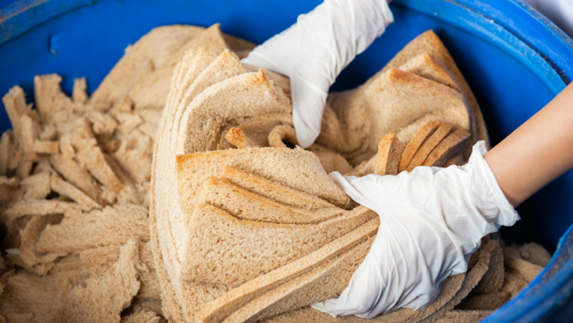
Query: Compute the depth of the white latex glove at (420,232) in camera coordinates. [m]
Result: It's roughly 0.443 m from the lens.
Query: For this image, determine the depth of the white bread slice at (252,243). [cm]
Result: Estimated at 43.0 cm.
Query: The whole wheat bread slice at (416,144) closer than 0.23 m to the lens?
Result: no
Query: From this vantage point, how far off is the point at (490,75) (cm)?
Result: 58.4 cm.
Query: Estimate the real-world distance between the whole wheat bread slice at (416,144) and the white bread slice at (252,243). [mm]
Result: ~175 mm
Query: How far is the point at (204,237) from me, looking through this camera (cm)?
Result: Depth: 41.9 cm.
